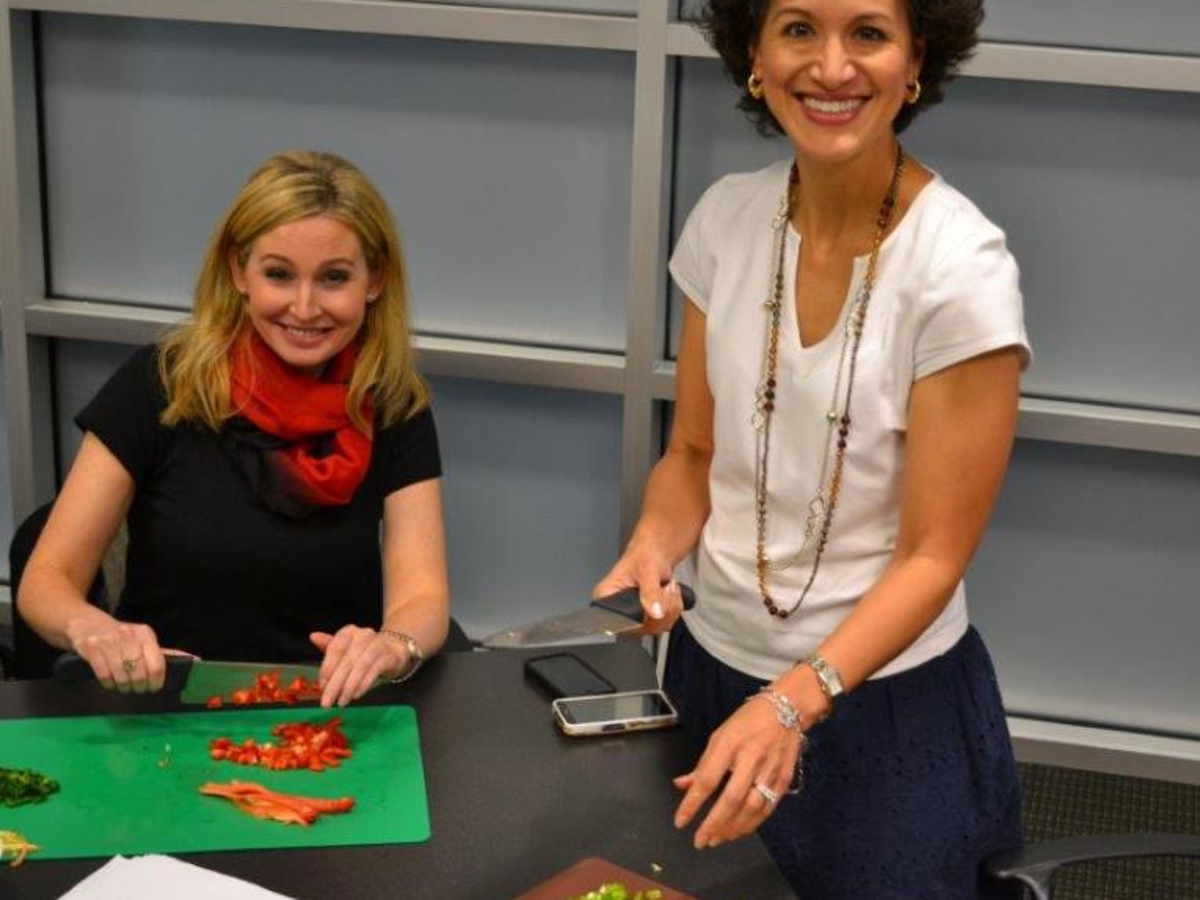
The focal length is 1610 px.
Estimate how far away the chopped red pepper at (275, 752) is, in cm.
180.3
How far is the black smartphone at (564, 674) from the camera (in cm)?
202.7
